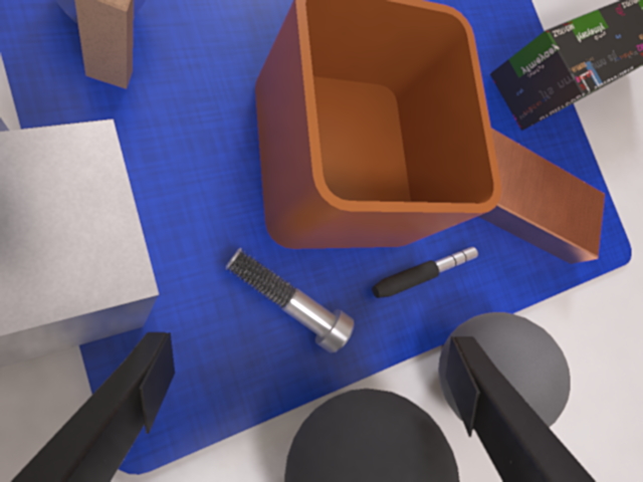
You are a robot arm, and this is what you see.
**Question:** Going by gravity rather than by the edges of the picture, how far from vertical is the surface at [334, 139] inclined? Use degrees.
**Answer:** 90

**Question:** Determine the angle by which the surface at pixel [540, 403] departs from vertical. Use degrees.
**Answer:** 67

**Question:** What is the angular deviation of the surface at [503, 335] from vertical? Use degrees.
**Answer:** 40

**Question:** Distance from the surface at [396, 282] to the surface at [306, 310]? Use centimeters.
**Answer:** 5.2

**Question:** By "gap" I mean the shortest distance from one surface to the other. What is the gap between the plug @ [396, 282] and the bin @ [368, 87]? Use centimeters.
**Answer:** 1.2

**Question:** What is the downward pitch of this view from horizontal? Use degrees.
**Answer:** 64

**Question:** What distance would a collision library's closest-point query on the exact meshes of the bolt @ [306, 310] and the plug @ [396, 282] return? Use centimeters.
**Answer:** 2.0

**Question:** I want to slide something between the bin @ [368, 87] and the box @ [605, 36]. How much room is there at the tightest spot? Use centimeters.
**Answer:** 7.5

